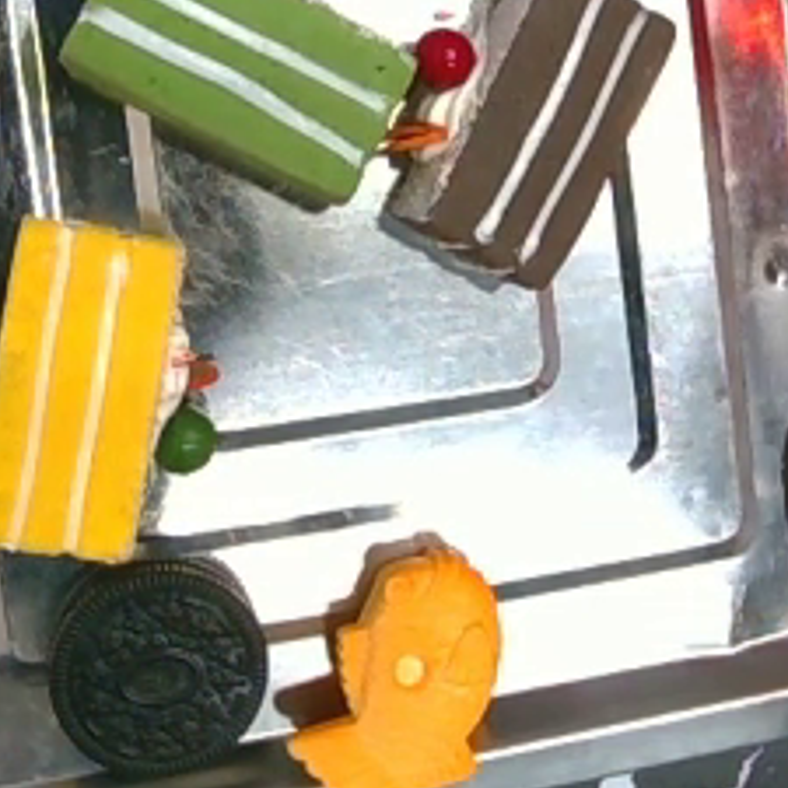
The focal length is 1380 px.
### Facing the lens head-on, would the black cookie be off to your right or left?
right

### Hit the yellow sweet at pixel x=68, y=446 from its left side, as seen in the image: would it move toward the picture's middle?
yes

